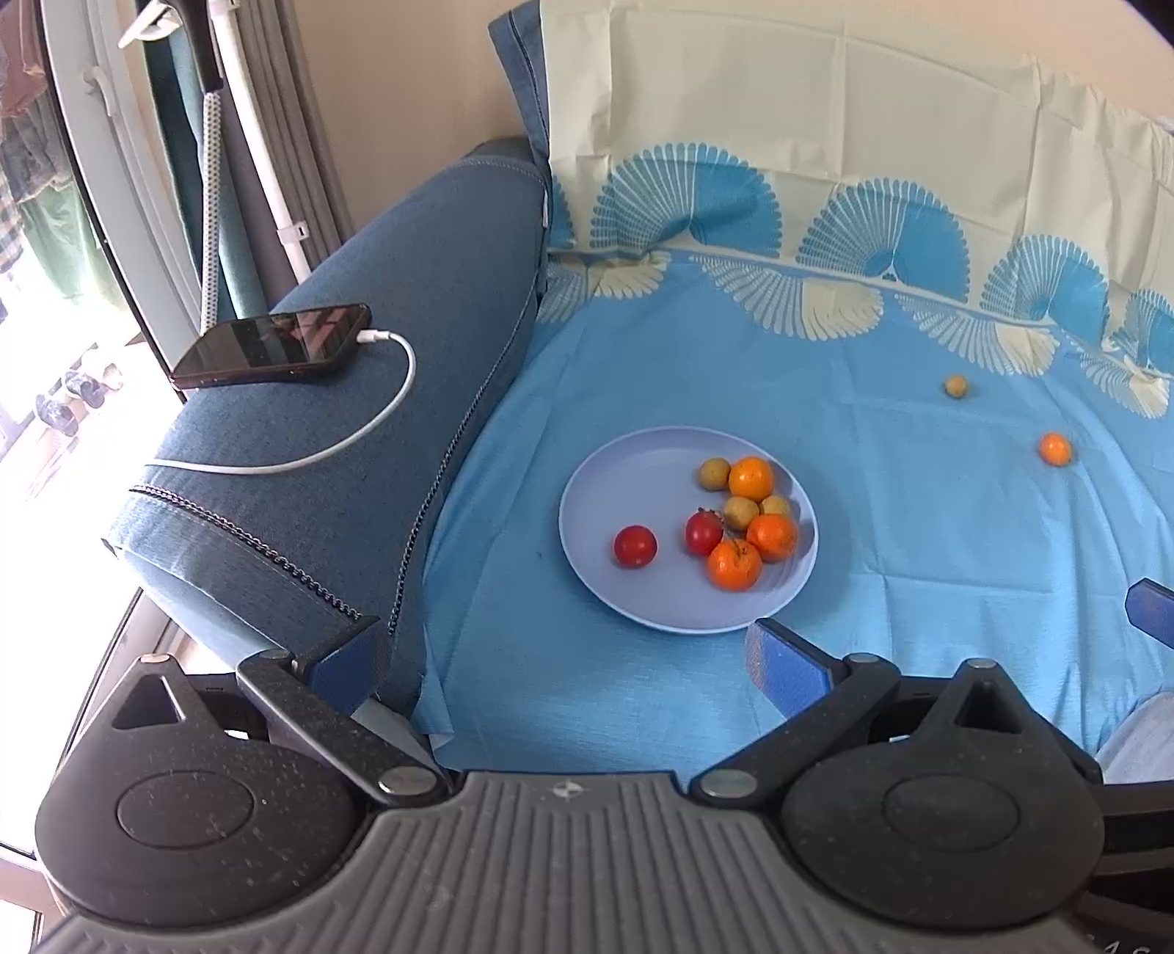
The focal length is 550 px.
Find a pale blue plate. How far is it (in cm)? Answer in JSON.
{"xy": [642, 478], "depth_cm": 44.7}
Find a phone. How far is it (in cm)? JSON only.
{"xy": [295, 346], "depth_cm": 33.4}
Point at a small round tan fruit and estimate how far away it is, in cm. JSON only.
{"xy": [739, 511], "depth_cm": 40.1}
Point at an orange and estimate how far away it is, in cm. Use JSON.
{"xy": [752, 478], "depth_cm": 41.1}
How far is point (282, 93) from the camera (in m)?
0.653
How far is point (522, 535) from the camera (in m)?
0.428
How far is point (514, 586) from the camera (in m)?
0.397
